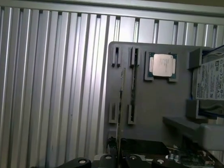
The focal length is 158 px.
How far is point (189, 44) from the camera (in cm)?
31.7
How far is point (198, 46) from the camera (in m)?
0.309
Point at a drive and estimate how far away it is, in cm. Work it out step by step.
Location: (213, 80)
Edges: (212, 50), (212, 115)
Apparent size = 115 - 50 = 65 px
Physical size ≈ 10.3 cm
Depth = focal length * physical size / apparent size = 158 * 10.3 / 65 = 25.0 cm
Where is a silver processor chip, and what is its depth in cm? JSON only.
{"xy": [162, 65], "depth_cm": 29.5}
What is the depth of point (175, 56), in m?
0.297
